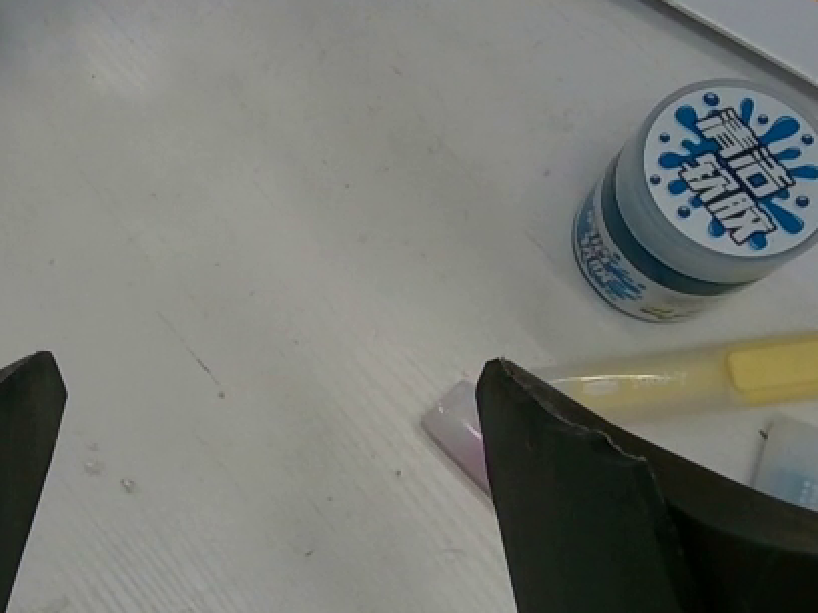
Right or left: which direction should I push the splash-printed lid to close its gap with the photo's centre line?
left
If the image were rotated a full 360 degrees, which side would the splash-printed lid be on, left or right?
right
